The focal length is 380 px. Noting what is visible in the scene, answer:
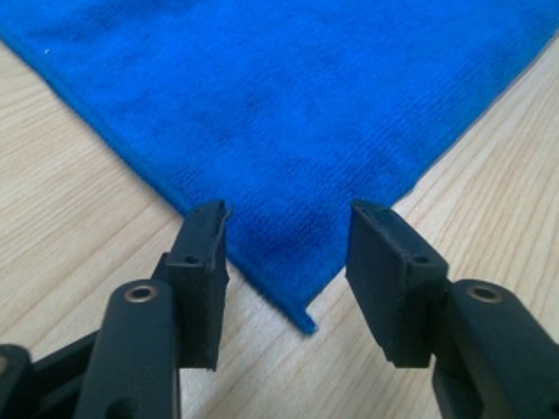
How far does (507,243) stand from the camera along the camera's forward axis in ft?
0.446

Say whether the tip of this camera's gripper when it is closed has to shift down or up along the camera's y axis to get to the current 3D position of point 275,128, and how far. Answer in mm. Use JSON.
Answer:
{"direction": "up", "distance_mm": 40}

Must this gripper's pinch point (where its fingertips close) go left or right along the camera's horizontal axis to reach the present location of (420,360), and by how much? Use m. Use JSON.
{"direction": "right", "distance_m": 0.028}

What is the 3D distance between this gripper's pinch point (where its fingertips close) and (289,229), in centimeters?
1.7

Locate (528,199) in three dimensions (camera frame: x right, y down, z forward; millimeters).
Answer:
(90, -3, 145)

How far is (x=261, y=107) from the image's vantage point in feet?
0.516

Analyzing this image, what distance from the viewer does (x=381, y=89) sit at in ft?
0.543

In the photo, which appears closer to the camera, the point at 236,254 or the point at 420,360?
the point at 420,360

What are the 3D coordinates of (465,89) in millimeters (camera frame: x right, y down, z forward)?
(79, -51, 168)

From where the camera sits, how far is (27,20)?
181mm

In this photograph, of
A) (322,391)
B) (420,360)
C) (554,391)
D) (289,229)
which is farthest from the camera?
(289,229)

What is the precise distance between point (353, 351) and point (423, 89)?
114 mm

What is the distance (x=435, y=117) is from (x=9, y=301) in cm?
17.1

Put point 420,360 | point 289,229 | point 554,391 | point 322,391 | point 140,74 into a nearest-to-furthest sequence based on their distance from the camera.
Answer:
1. point 554,391
2. point 420,360
3. point 322,391
4. point 289,229
5. point 140,74

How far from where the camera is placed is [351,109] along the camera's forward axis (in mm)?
159

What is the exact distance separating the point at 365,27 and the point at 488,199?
0.100 meters

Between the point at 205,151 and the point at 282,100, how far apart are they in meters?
0.040

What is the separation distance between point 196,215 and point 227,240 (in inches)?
1.57

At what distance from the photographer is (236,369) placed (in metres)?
0.110

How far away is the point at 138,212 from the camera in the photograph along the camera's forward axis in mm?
134

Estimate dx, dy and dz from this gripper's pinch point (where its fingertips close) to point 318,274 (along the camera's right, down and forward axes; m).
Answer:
(0.012, 0.014, 0.011)

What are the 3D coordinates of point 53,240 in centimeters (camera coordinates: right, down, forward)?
(-7.9, 1.1, 12.6)

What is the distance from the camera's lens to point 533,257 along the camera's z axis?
0.134 m

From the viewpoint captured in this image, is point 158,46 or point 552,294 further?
point 158,46

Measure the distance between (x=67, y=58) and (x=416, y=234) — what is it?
0.172 meters

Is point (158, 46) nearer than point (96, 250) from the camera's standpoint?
No

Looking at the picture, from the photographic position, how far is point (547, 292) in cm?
12.8
